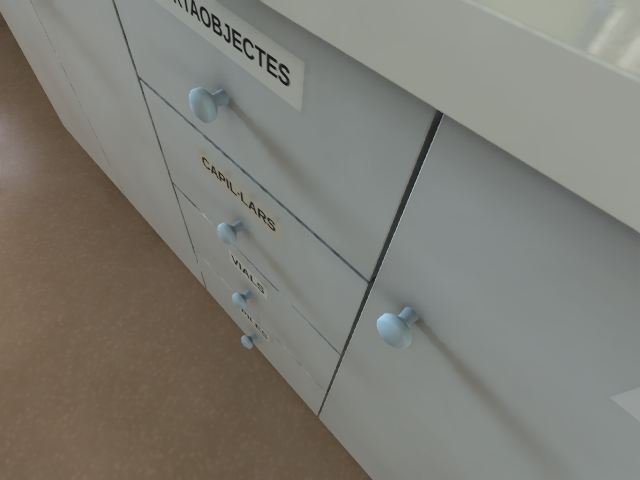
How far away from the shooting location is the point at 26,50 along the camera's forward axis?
103.4 cm

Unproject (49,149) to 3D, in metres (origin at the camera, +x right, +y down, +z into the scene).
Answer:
(-1.004, -0.336, 1.415)

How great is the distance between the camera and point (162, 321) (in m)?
1.070

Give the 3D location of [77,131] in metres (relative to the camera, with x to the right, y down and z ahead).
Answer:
(-0.729, -0.326, 1.146)

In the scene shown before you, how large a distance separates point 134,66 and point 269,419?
81.7 cm

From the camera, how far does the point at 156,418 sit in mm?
927

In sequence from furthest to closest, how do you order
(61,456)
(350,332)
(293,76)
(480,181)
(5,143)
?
(5,143) → (61,456) → (350,332) → (293,76) → (480,181)

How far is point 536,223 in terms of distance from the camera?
19.6 cm

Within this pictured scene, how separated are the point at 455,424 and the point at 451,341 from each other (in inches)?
5.07

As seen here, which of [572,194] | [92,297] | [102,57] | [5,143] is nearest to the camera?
[572,194]

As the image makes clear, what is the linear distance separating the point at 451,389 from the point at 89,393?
94.6cm

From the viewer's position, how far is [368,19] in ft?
0.571

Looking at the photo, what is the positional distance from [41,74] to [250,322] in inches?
36.67

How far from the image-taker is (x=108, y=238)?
1.212 m

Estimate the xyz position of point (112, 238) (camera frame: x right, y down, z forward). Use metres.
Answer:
(-0.661, -0.005, 1.214)

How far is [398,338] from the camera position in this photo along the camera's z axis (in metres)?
0.306

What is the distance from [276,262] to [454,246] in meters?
0.296

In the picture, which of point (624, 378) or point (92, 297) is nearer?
point (624, 378)

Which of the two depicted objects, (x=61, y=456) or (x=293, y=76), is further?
(x=61, y=456)

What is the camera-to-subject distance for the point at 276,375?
1011 mm

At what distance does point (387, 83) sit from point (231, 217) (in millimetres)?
366

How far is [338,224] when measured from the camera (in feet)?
1.110
